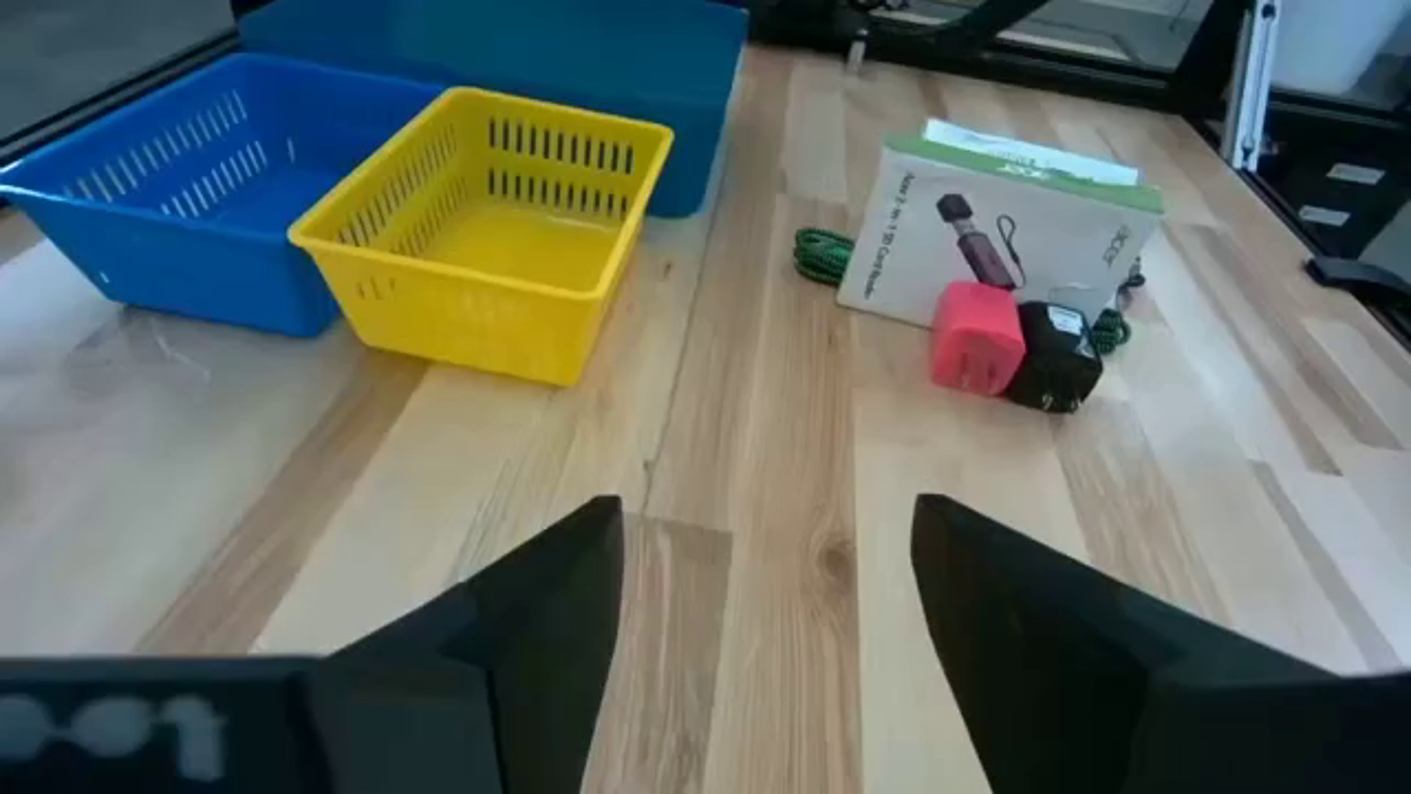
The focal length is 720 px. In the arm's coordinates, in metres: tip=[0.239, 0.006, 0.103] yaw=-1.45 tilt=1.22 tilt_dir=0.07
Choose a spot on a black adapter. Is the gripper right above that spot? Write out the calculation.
Black adapter: at (1061, 367)
Spot straight below the gripper: below the picture
Offset right in the picture ≈ 0.148 m
Offset up in the picture ≈ 0.164 m
Picture right, in the arm's axes = (cos(yaw), sin(yaw)) = (cos(-1.45), sin(-1.45)) = (0.121, -0.993)
Picture up, in the arm's axes = (-sin(yaw), cos(yaw)) = (0.993, 0.121)
Move = offset right × picture right + offset up × picture up = 0.148 × (0.121, -0.993) + 0.164 × (0.993, 0.121) = (0.181, -0.127) m
Goal = tip + move = (0.239, 0.006) + (0.181, -0.127) = (0.420, -0.121) m
Distance to move = √(0.181² + (-0.127)²) = 0.221 m
Lined up (within 0.02 m)? 0.221 ≥ 0.02, so no
